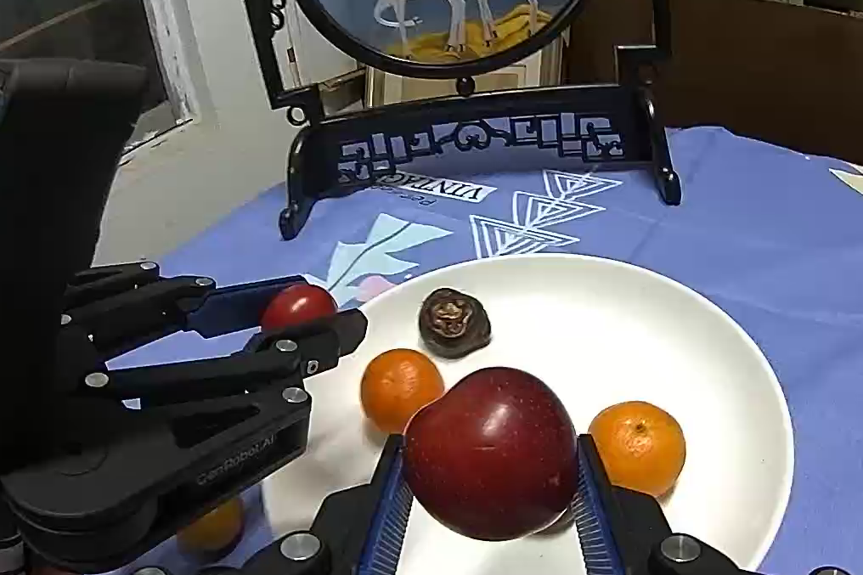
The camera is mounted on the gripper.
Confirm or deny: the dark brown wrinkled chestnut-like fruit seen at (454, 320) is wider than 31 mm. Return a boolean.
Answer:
true
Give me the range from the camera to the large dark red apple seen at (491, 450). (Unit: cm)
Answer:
10 cm
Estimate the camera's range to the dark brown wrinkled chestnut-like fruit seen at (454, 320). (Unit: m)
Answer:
0.30 m
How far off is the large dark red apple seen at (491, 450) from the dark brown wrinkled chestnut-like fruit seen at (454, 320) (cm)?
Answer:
21 cm
